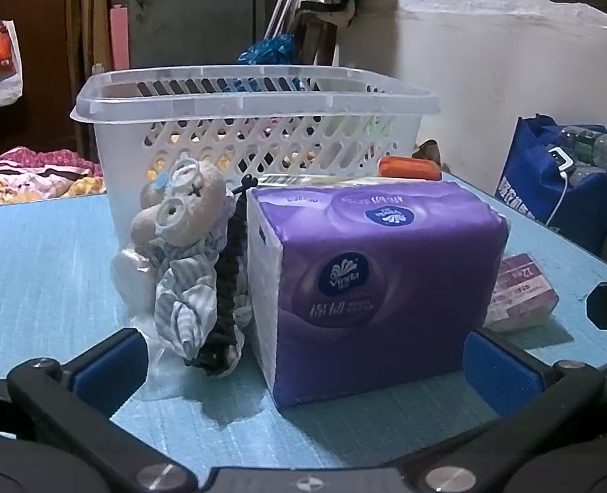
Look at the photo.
Question: If I'm looking through this camera, how far away is the white lattice basket near (256, 124)? In millimeters, please.
Answer: 334

Question: Find the depth of the spot at pixel (552, 215). In millimeters, please.
Answer: 737

Question: i need the depth for the grey plush toy near (181, 255)
In millimeters, please.
Answer: 274

Question: Is the blue bag near (567, 196) further away from the camera than the purple tissue pack near (374, 281)? Write 1 for yes and 0 for no.
Answer: 1

Question: Estimate the distance between the camera and the spot at pixel (239, 398). In millimeters, please.
Answer: 252

Question: Is distance camera to the small purple packet near (522, 298) smaller than 100 mm? Write 1 for yes and 0 for no.
Answer: 0

